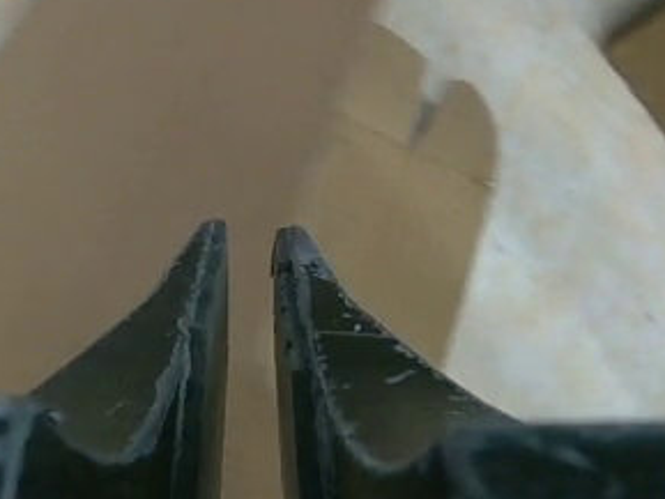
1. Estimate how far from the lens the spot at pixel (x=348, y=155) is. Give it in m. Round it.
It's about 0.53 m away.
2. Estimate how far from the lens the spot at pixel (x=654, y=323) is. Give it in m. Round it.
It's about 0.61 m away.
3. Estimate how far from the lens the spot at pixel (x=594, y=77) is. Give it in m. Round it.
It's about 0.65 m away.
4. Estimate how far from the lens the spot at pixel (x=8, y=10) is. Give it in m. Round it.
It's about 0.45 m away.
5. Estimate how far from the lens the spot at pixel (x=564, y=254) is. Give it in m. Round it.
It's about 0.59 m away.
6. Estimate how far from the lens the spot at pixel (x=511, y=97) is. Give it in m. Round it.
It's about 0.61 m away.
